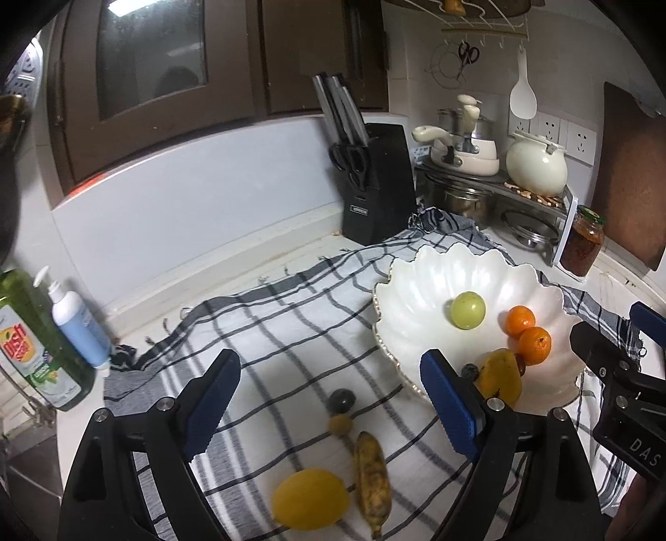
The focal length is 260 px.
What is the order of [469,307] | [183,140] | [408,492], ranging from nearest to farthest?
[408,492]
[469,307]
[183,140]

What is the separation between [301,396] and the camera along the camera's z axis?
0.258 m

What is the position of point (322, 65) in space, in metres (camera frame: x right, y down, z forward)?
(-0.016, -0.476, 0.411)

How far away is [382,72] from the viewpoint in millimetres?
499

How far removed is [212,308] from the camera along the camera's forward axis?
0.364 metres

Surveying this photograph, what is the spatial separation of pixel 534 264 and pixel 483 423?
543mm

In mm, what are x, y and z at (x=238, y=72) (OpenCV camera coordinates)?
(-149, -340, 291)

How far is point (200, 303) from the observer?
35.7 centimetres

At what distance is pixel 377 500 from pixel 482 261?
0.347m

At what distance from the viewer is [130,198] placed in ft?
0.901

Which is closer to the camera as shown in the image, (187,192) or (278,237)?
(187,192)

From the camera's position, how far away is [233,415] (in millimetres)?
239

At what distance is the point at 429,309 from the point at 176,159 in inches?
16.77

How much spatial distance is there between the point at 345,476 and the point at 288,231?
413mm

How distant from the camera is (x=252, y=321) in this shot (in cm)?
34.8

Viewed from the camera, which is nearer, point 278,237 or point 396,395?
point 396,395

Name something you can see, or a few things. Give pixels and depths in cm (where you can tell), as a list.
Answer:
- white kettle (537, 162)
- spotted banana (371, 475): 16.6 cm
- black knife block (379, 187): 42.2 cm
- small brown fruit (341, 425): 21.4 cm
- yellow lemon (310, 505)
- jar (582, 241)

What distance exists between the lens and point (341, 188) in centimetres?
52.8
